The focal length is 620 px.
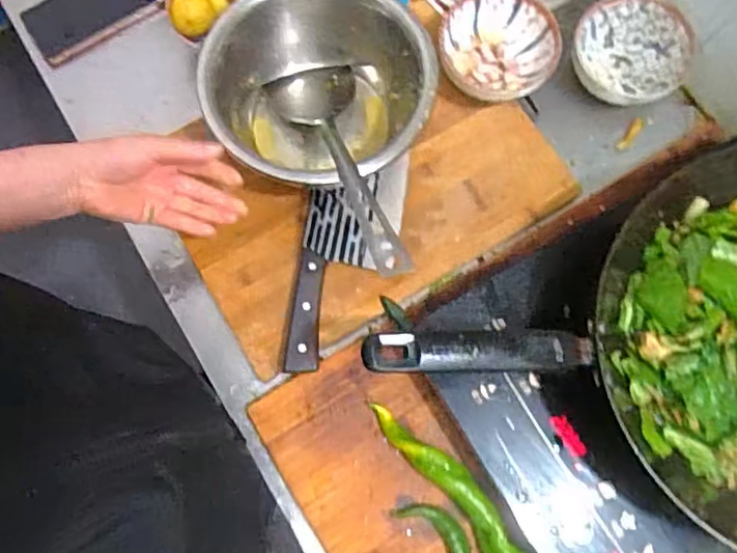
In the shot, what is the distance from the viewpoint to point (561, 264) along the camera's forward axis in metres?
0.610

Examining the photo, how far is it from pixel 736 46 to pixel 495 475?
47.3cm

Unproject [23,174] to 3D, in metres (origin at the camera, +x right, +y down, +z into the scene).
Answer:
(-0.264, -0.077, 0.451)

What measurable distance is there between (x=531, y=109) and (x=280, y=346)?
36.9 cm

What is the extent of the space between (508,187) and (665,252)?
168 millimetres

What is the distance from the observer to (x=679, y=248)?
0.552m

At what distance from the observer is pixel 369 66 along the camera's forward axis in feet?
2.219

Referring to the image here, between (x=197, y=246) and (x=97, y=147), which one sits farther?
(x=197, y=246)

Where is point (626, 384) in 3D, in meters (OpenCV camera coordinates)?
(0.212, 0.090, 0.537)

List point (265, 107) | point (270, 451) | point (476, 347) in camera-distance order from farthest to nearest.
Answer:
point (265, 107) → point (270, 451) → point (476, 347)

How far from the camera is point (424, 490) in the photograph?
0.580 meters

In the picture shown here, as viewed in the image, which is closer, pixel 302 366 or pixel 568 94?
pixel 302 366

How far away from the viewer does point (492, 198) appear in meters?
0.660

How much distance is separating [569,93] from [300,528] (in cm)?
54.3

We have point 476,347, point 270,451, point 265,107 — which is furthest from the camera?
point 265,107

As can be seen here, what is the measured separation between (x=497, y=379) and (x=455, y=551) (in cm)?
15.6

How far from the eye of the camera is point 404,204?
2.104ft

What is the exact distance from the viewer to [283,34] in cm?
62.1

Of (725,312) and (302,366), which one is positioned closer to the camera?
(725,312)

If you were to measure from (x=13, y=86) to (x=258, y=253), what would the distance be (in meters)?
1.299

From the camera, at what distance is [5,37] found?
1435 millimetres

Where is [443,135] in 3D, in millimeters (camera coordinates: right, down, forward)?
(75, -148, 659)

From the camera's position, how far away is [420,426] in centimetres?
60.6
